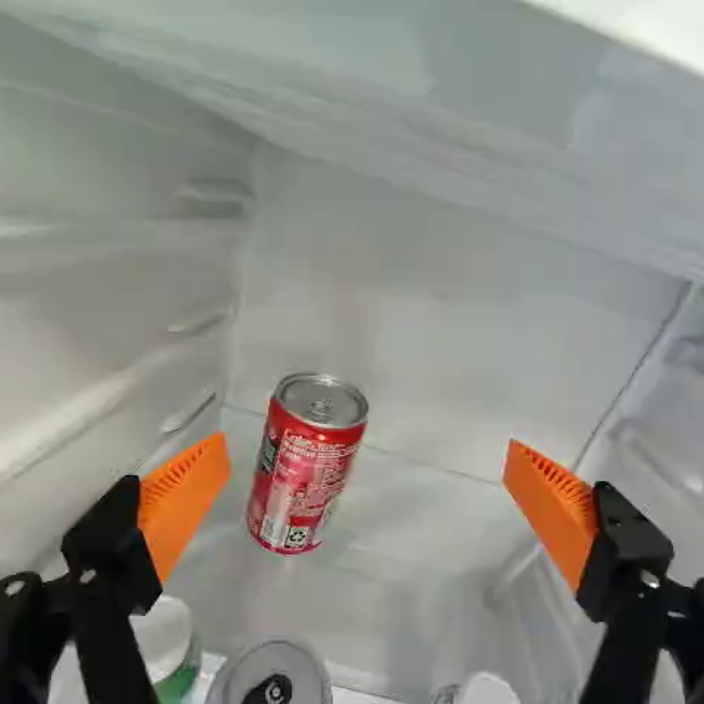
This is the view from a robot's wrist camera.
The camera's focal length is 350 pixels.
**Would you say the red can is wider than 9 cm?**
No

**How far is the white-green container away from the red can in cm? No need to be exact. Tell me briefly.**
They're about 13 cm apart.

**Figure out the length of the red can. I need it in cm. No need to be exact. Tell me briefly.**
It's 11 cm long.

